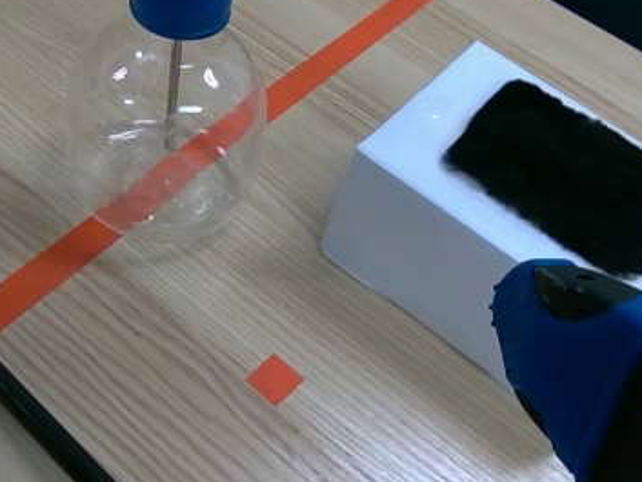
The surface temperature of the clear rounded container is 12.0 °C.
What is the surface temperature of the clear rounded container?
12.0 °C
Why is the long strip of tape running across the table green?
The long strip of tape is actually orange-red, not green.
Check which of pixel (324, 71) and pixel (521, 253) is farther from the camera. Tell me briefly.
Pixel (324, 71).
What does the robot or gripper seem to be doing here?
Possibly handling items on a table; the exact task is unclear.
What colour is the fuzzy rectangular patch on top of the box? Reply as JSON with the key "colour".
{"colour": "black"}
